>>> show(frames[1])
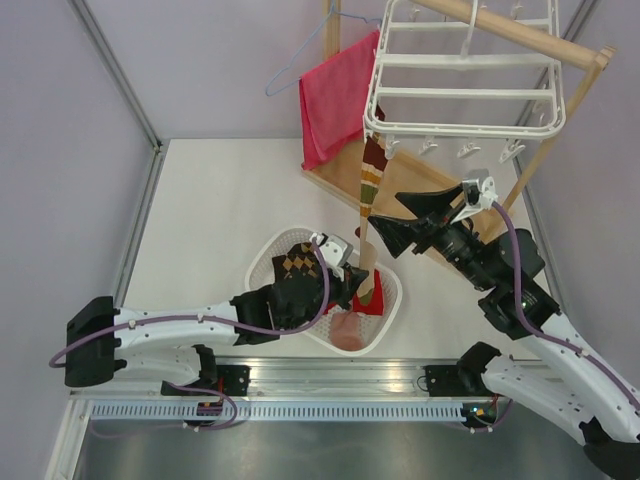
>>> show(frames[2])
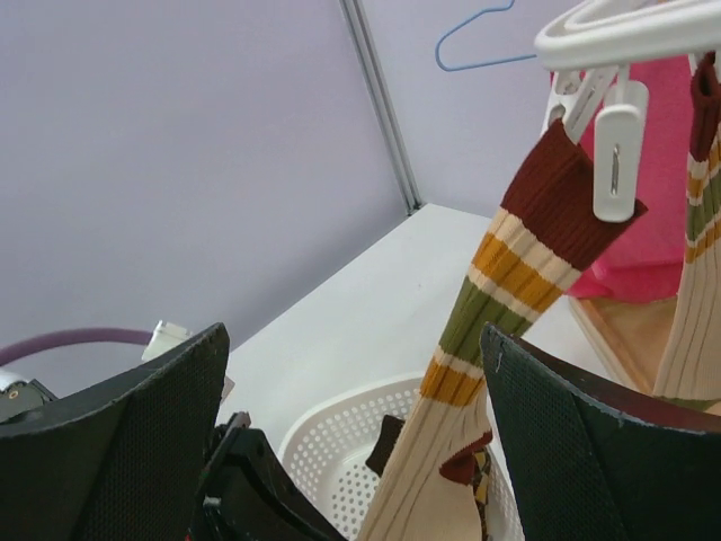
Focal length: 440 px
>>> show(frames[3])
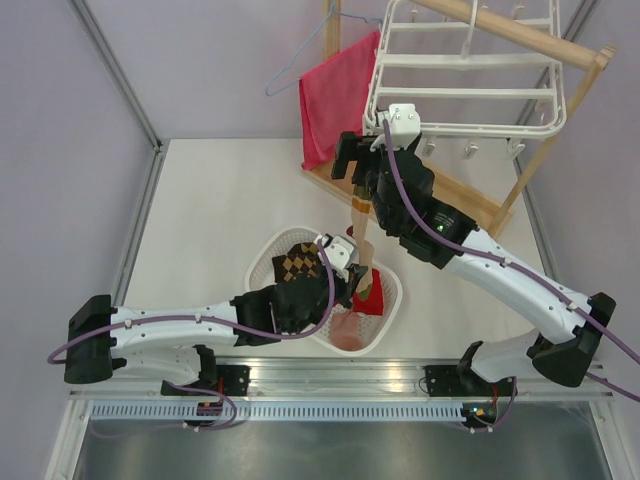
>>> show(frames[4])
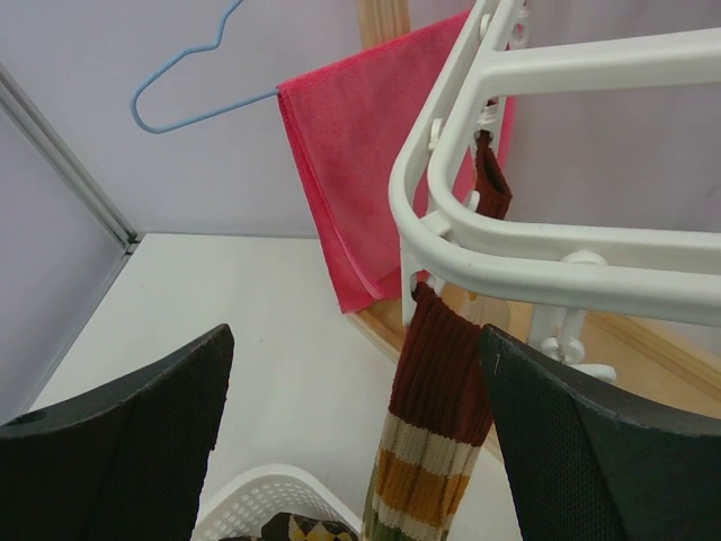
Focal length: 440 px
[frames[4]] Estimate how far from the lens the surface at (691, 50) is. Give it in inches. About 5.4in
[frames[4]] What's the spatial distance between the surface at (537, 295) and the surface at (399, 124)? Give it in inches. About 14.0in
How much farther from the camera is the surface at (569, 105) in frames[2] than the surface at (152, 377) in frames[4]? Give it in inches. 4.1in
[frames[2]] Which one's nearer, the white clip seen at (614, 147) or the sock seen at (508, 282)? The white clip
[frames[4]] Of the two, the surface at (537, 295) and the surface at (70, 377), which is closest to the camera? The surface at (537, 295)
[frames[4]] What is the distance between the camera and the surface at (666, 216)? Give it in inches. About 24.1in
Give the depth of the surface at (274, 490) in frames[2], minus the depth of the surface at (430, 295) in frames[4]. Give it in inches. 3.5in
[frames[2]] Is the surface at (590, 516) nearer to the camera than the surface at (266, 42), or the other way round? The surface at (590, 516)
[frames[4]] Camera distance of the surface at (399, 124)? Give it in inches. About 16.8in
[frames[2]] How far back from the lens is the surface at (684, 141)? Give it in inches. About 17.4in
